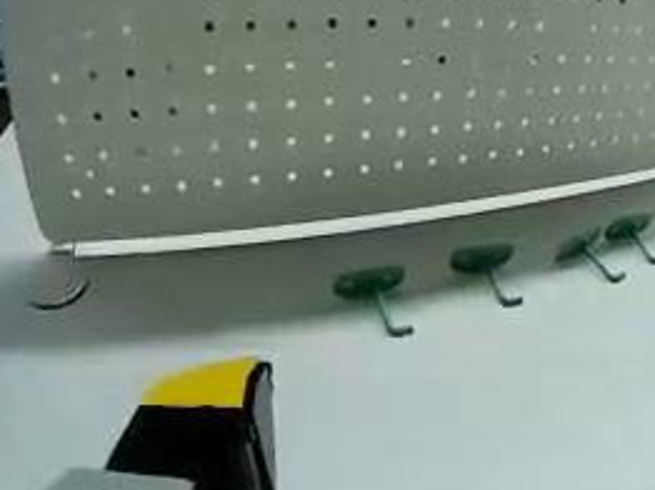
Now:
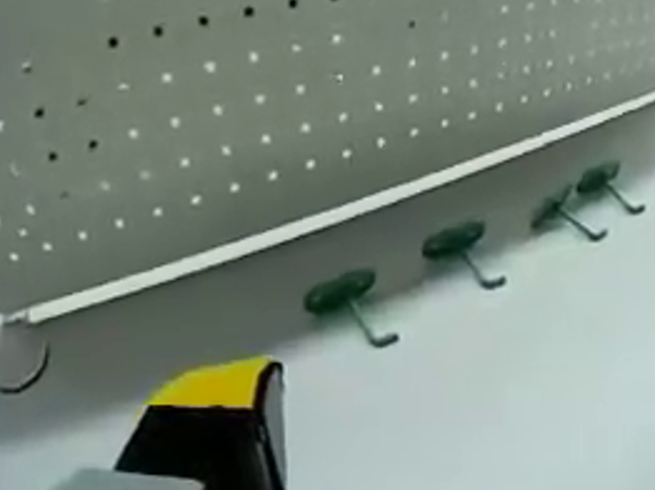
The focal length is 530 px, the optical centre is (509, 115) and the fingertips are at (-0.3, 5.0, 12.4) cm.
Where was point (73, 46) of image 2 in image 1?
[171, 21]
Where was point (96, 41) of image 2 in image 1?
[192, 21]
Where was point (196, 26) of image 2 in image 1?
[284, 27]
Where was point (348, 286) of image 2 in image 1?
[377, 279]
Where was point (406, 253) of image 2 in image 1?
[435, 261]
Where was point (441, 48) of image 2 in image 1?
[499, 85]
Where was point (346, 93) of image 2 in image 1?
[407, 111]
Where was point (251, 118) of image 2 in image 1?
[318, 117]
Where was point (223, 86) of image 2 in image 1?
[299, 83]
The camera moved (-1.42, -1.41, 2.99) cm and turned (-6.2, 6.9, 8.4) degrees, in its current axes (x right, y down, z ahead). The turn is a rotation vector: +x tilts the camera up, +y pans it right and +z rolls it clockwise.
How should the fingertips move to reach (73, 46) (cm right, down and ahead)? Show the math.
Same point in image 1: (171, 21)
Lens distortion: too large to triangulate
Estimated depth ~ 19.6 cm
Right of the camera ~ -21.7 cm
Down from the camera ~ -3.5 cm
From the fingertips = (right, down, depth) - fingertips = (-21.7, -3.5, 19.6) - (-0.3, 5.0, 12.4) = (-21.4, -8.5, 7.2) cm
If I closed now, would that point be between the fingertips? no
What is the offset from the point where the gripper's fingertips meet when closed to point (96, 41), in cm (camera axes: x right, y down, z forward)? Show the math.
Same point in image 1: (192, 21)
Lens distortion: too large to triangulate
Estimated depth ~ 20.4 cm
Right of the camera ~ -20.7 cm
Down from the camera ~ -3.7 cm
From the fingertips = (right, down, depth) - fingertips = (-20.7, -3.7, 20.4) - (-0.3, 5.0, 12.4) = (-20.4, -8.7, 8.0) cm
If I closed now, would that point be between the fingertips? no
